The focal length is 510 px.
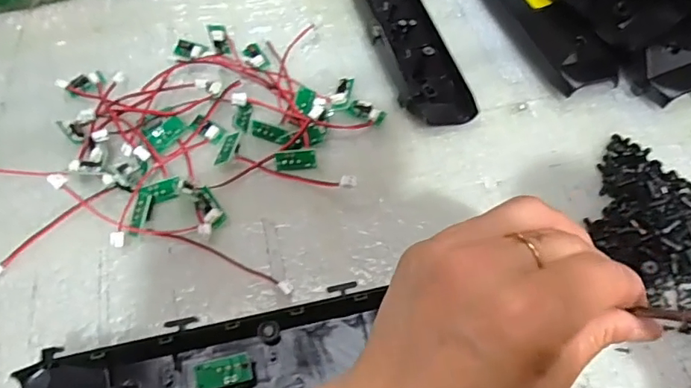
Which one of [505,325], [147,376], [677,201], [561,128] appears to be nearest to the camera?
[505,325]

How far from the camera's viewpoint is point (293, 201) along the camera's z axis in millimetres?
352

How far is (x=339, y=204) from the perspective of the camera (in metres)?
0.350

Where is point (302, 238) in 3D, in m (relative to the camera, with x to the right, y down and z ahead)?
(-0.029, 0.029, 0.338)

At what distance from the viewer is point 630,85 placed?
1.280 ft

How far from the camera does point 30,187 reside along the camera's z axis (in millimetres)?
358

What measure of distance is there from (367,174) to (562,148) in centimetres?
14.0

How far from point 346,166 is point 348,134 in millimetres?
29

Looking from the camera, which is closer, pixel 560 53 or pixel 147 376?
pixel 147 376

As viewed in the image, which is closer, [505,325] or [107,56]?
[505,325]

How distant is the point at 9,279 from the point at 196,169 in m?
0.139

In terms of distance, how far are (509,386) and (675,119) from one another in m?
0.316

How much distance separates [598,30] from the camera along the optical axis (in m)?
0.389

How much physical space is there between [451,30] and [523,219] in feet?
0.927

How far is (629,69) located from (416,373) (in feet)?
1.056

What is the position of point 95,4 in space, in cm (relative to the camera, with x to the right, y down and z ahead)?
(-22.3, -16.9, 45.2)

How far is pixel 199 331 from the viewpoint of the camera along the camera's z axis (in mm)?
283

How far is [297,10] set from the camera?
0.446m

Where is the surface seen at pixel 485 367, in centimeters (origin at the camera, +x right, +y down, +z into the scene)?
(4.3, 5.4, 15.9)

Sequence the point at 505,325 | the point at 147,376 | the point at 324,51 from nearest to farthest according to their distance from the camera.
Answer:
the point at 505,325, the point at 147,376, the point at 324,51

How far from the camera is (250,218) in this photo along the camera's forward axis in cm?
34.4

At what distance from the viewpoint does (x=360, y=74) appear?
0.409 meters

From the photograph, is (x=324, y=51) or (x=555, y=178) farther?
(x=324, y=51)
